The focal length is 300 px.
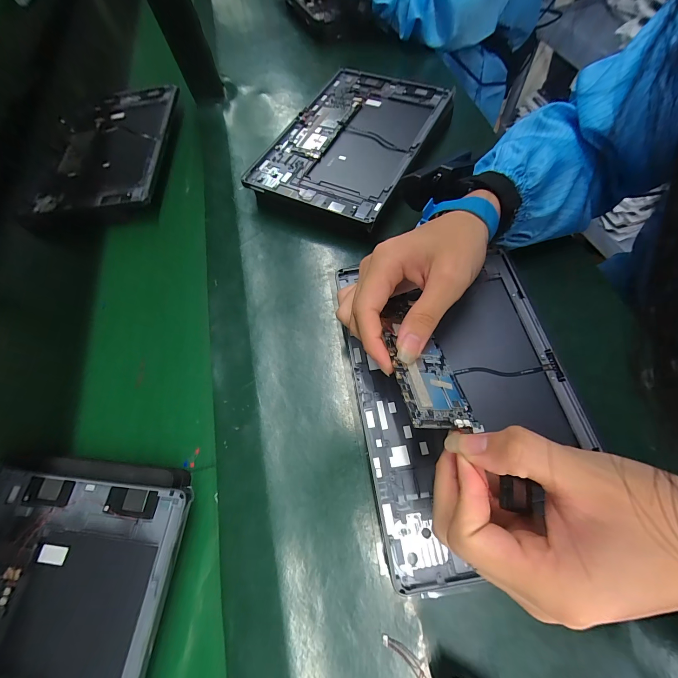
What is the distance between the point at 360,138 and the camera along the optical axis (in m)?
0.363

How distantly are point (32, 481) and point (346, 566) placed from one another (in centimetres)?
24.5

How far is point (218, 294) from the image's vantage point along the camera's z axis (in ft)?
1.022

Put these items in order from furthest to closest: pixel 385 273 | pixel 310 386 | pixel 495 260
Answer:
pixel 495 260 → pixel 310 386 → pixel 385 273

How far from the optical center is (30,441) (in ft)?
1.974

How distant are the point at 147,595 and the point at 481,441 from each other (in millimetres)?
228

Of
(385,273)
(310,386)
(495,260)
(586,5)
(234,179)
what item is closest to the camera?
(385,273)

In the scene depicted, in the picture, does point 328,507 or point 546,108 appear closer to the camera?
point 328,507

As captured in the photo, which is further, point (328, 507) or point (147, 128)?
point (147, 128)

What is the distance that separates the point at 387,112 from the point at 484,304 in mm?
280

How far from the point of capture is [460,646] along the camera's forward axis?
0.615 feet

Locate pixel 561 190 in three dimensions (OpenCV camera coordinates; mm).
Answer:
(195, -130, 263)

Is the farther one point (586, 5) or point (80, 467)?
point (586, 5)

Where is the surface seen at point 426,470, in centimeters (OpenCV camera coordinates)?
(6.3, 9.5, 21.8)

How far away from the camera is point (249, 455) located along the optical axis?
23.9 cm

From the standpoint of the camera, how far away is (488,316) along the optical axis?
0.904 ft

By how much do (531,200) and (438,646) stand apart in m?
0.342

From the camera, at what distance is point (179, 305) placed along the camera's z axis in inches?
12.40

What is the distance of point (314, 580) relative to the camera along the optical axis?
0.203 meters

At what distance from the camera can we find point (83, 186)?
387 millimetres

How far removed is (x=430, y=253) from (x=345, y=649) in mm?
261

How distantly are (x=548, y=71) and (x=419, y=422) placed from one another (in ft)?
3.827

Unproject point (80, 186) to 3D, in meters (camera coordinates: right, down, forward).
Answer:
(-0.333, -0.197, 0.387)
